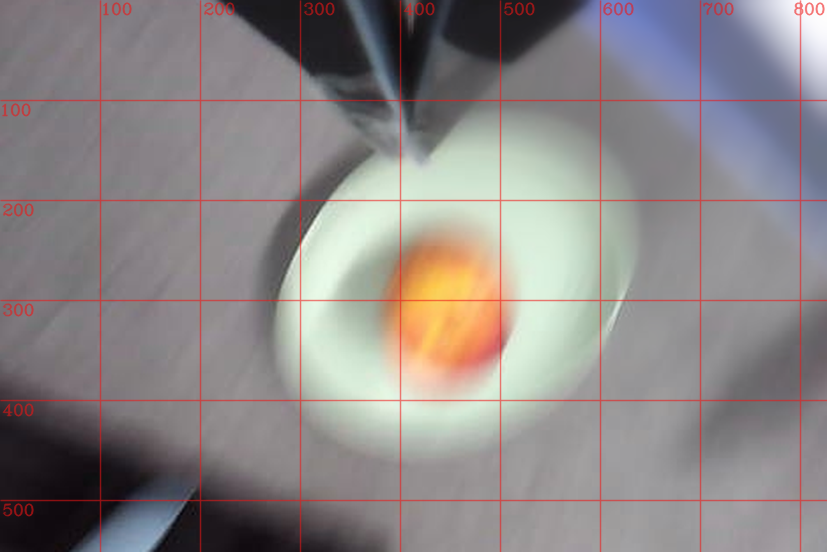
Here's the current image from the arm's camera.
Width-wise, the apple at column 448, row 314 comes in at 2.6 inches.
